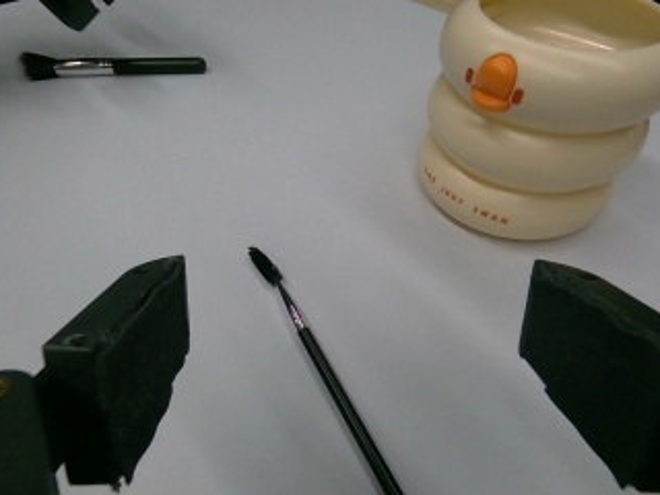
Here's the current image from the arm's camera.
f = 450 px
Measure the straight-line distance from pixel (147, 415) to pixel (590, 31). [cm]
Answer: 26.6 cm
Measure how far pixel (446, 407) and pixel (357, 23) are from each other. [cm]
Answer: 37.3 cm
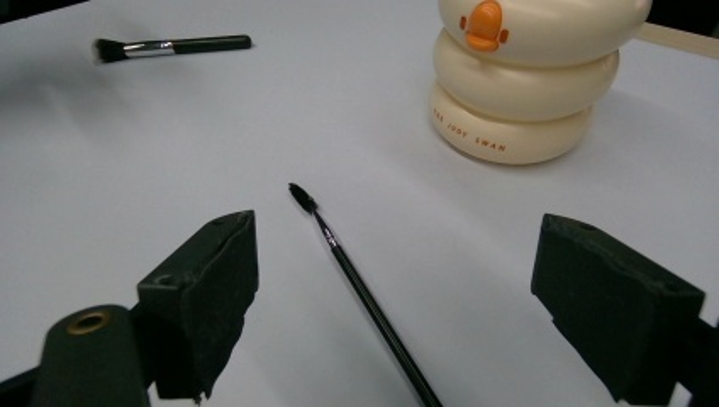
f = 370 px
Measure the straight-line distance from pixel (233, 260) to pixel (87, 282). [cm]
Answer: 16.5 cm
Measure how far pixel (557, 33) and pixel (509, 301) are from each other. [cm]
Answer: 12.2 cm
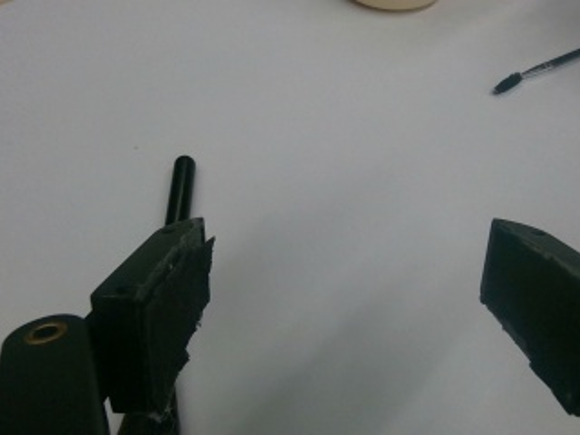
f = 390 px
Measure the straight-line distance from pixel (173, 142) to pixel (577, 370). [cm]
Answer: 22.3 cm
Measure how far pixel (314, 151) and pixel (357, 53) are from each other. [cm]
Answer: 10.0 cm
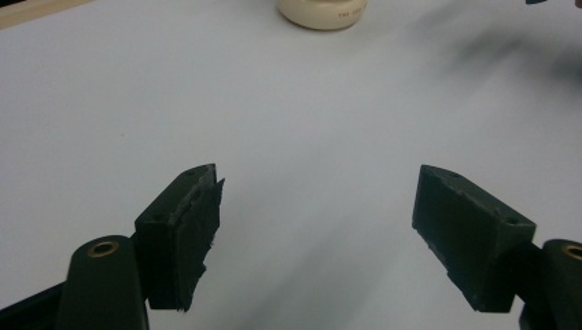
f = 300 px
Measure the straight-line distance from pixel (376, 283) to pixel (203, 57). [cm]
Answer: 24.5 cm
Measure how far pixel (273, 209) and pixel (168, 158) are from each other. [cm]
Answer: 8.6 cm
